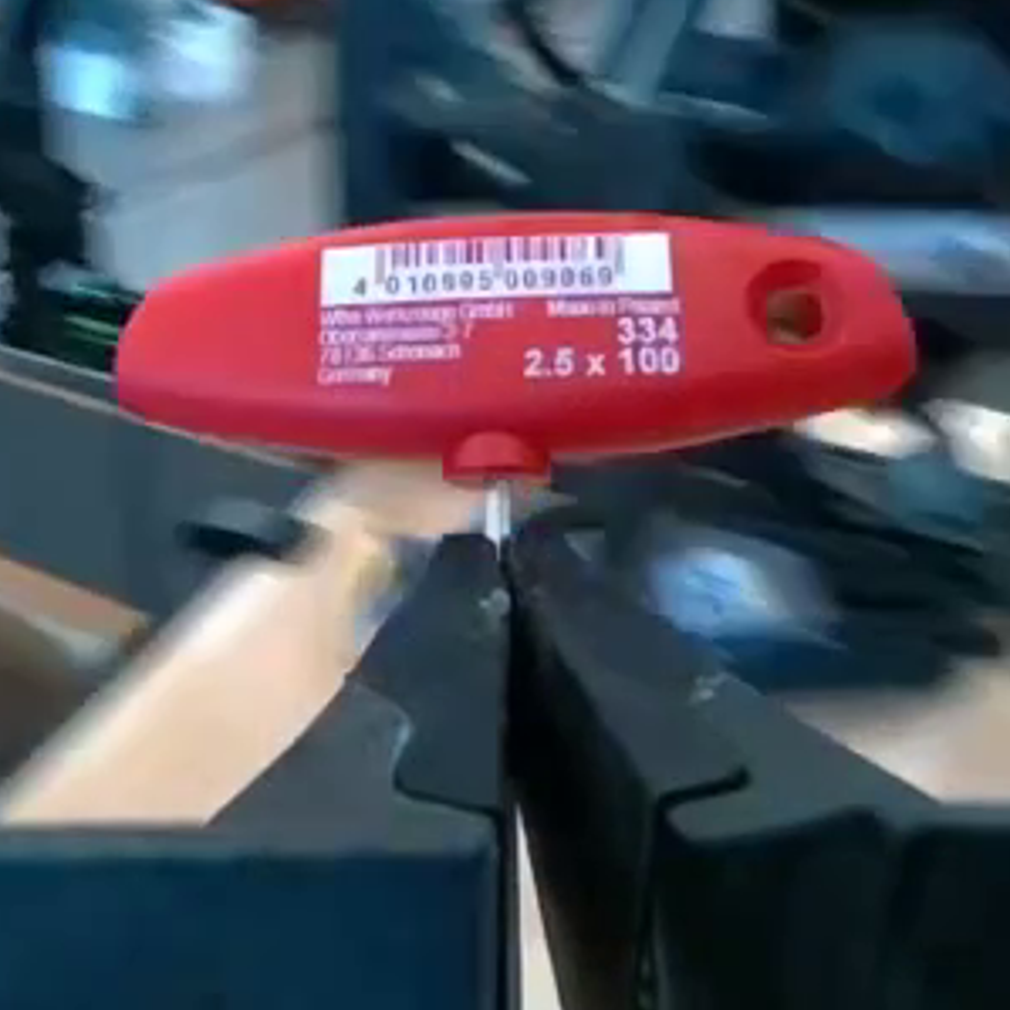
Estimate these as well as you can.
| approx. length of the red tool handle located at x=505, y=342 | 3 inches |
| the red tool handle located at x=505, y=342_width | 1 inch |
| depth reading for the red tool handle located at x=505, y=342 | 4 inches |
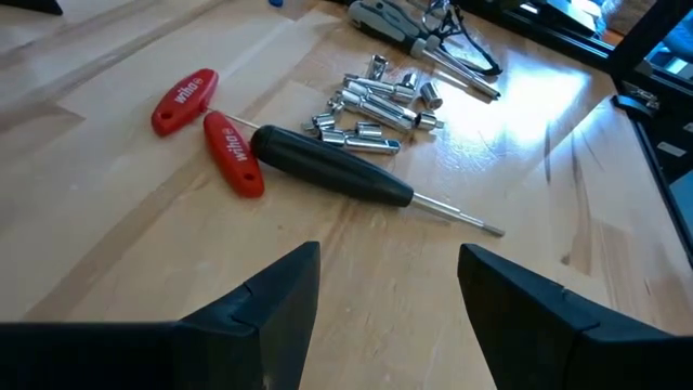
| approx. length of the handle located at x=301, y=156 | 5 inches |
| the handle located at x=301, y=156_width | 1 inch |
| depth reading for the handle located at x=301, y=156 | 9 inches |
